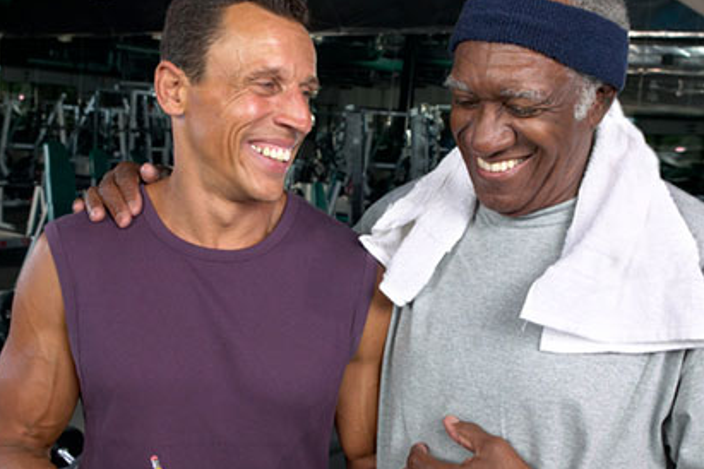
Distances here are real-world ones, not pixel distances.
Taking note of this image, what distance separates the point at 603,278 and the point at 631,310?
0.05 meters

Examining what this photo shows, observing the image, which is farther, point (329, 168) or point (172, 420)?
point (329, 168)

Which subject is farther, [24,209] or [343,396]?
[24,209]

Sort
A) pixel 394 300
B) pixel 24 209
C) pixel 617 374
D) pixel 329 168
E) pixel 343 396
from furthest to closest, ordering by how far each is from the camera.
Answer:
1. pixel 329 168
2. pixel 24 209
3. pixel 343 396
4. pixel 394 300
5. pixel 617 374

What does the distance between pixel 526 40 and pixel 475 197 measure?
0.87ft

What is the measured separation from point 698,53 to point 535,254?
8.40m

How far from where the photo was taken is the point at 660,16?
741 centimetres

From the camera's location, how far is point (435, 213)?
3.67ft

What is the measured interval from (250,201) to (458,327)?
41 centimetres

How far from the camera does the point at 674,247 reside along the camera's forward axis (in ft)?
2.95

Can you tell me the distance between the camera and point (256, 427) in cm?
119

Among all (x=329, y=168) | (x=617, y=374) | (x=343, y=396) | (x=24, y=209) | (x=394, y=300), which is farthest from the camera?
(x=329, y=168)

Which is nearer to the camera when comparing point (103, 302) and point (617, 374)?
point (617, 374)

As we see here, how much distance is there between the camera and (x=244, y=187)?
3.98 ft

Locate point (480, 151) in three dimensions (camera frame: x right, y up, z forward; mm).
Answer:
(163, 105, 1000)

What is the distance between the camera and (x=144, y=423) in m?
1.17

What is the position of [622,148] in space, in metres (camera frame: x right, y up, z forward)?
(0.36, 0.11, 1.03)

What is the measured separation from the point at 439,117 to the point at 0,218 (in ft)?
15.2

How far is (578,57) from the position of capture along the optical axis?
939mm

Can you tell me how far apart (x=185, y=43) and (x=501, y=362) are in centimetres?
68

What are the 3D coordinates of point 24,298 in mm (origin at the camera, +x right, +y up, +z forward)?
(-497, -98, 1220)

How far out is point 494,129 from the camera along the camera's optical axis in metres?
0.99

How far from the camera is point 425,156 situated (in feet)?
27.4
